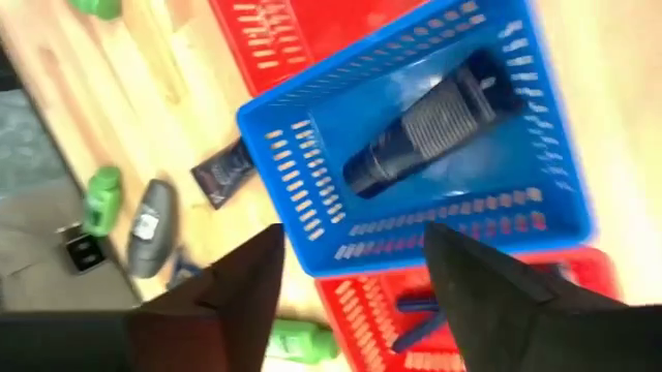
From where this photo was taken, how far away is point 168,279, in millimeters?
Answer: 418
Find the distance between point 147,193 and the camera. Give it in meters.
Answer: 0.344
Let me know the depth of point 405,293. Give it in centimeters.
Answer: 25.2
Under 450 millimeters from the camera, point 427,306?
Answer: Yep
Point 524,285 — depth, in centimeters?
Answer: 6.4
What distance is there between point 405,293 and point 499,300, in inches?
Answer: 7.6
